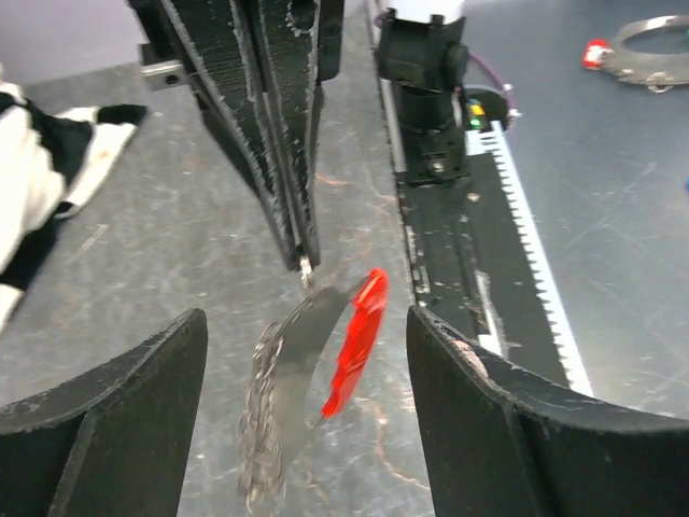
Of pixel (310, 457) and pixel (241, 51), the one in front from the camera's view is pixel (241, 51).
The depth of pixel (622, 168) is 51.4 cm.
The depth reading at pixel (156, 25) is 16.1 cm.
